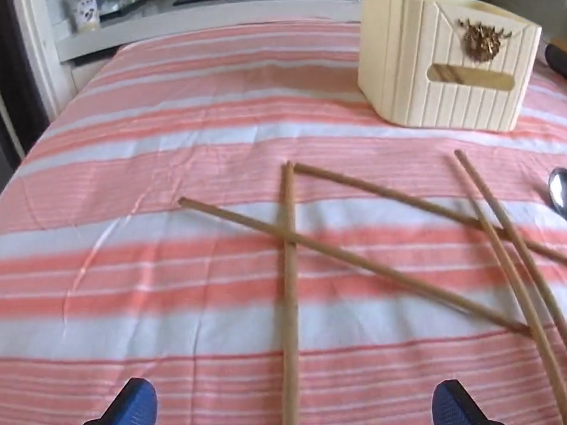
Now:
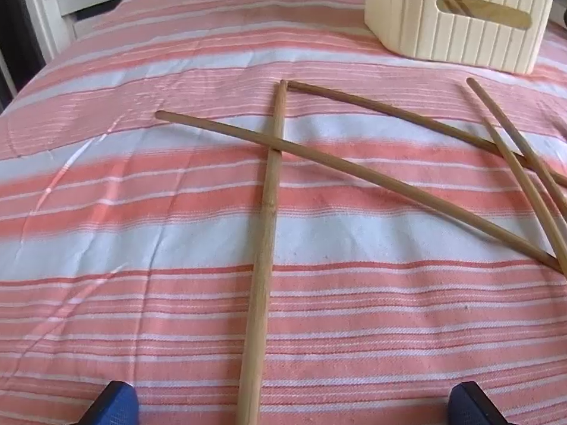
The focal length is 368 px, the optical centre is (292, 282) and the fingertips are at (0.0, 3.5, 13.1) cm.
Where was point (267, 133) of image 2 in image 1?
[282, 225]
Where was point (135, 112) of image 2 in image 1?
[155, 192]
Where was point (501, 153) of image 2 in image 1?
[483, 228]
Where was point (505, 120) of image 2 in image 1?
[488, 192]
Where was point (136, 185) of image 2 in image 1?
[168, 272]
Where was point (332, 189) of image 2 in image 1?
[341, 279]
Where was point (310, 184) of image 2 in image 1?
[322, 274]
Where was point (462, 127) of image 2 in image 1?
[450, 205]
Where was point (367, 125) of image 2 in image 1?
[367, 210]
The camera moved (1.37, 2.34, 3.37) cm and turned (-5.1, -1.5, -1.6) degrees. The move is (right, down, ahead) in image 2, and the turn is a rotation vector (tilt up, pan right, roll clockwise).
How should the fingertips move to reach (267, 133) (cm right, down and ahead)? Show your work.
Match in image 1: (282, 225)
Lens distortion: too large to triangulate
Depth ≈ 18.9 cm
Right of the camera ≈ -1.4 cm
Down from the camera ≈ -8.1 cm
From the fingertips = (right, down, depth) − fingertips = (-1.4, -8.1, 18.9) − (0.0, 3.5, 13.1) = (-1.4, -11.6, 5.8) cm
Between the fingers? no
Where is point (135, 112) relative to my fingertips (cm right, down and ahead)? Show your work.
Match in image 1: (155, 192)
Lens distortion: too large to triangulate
Depth ≈ 21.2 cm
Right of the camera ≈ -10.6 cm
Down from the camera ≈ -11.4 cm
From the fingertips = (right, down, depth) − fingertips = (-10.6, -11.4, 21.2) − (0.0, 3.5, 13.1) = (-10.6, -14.9, 8.1) cm
Between the fingers? no
